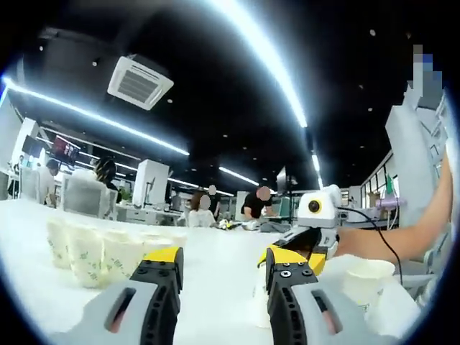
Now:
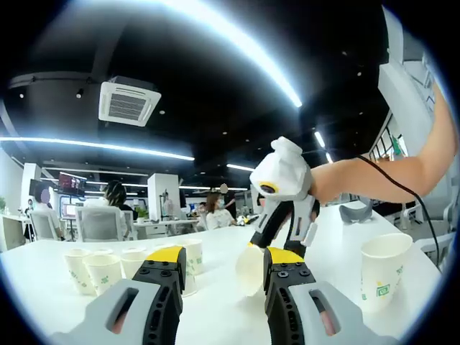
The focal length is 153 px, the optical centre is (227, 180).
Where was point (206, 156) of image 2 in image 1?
[201, 154]
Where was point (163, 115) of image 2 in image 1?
[170, 104]
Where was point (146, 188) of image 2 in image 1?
[135, 172]
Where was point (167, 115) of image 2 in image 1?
[173, 105]
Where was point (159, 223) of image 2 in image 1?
[141, 209]
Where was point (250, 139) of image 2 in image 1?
[247, 148]
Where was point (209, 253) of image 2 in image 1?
[191, 250]
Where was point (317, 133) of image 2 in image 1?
[314, 156]
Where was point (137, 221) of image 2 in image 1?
[120, 203]
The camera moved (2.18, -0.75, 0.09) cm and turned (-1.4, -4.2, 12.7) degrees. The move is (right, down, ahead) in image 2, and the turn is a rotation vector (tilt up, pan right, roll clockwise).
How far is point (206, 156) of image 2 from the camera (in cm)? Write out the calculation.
In image 1: (201, 154)
Lens distortion: small
Corrected for the turn = (201, 154) rotated by (1.4, 4.2, -12.7) degrees = (207, 156)
Disparity in x = 207 - 206 = 1 px, too small to triangulate
Depth: about 459.0 cm
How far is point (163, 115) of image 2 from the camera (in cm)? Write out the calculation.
In image 1: (170, 104)
Lens distortion: too large to triangulate
Depth: about 255.8 cm
